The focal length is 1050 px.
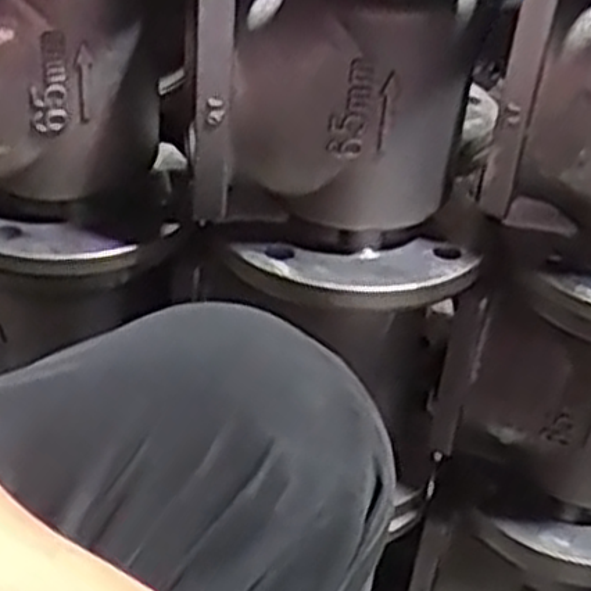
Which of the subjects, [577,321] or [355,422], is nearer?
[355,422]

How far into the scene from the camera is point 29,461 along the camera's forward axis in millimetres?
372

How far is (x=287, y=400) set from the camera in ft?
1.239

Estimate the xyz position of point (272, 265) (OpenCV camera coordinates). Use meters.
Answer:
(-0.014, -0.018, 0.653)

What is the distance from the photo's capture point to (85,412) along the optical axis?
14.77 inches

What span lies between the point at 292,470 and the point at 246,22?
298mm

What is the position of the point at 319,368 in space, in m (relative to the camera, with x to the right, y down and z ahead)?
(0.009, 0.028, 0.401)

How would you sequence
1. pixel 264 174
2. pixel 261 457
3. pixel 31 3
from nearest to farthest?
1. pixel 261 457
2. pixel 31 3
3. pixel 264 174

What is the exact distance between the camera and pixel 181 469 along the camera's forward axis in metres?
0.363

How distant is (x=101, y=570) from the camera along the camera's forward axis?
30.4 centimetres

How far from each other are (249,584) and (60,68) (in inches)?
13.34

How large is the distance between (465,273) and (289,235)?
11.5cm

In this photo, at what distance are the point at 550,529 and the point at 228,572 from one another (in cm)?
46.3

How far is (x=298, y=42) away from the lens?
1.910ft

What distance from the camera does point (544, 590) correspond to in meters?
0.846

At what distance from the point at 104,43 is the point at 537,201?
0.306m

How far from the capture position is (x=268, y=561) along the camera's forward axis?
1.234ft

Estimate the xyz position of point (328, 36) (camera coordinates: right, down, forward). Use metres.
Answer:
(0.016, -0.136, 0.578)

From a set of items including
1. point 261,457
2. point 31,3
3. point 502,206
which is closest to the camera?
point 261,457

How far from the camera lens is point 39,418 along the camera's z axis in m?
0.381

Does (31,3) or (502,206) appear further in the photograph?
(502,206)

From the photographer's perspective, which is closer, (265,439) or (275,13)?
(265,439)
